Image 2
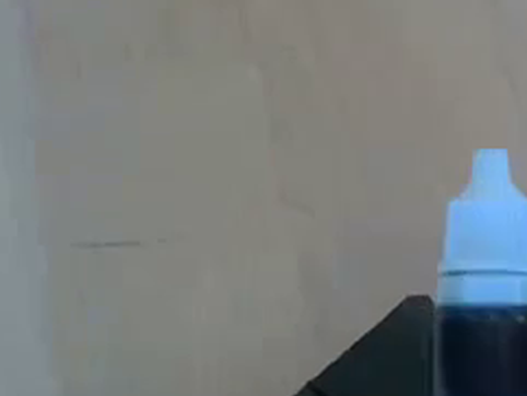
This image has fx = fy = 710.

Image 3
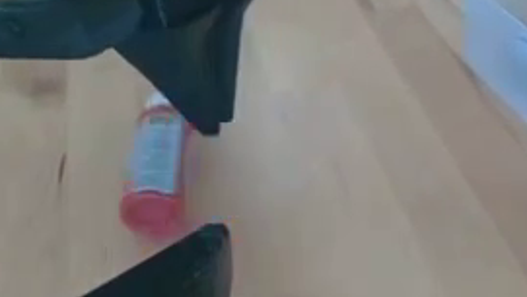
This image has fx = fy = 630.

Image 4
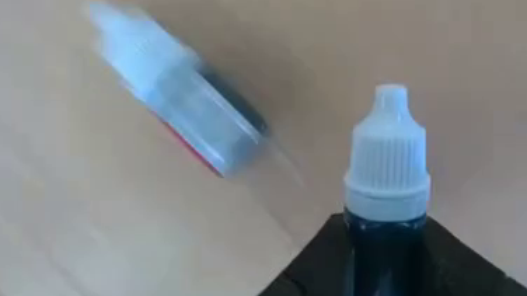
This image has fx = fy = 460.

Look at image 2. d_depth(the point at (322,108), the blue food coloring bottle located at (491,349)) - 0.033 metres
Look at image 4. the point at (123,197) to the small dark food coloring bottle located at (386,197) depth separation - 0.057 metres
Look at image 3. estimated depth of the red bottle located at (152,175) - 0.361 metres
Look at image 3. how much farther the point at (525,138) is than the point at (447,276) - 0.074 metres
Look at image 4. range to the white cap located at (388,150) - 0.083 metres
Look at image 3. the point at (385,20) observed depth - 0.515 metres
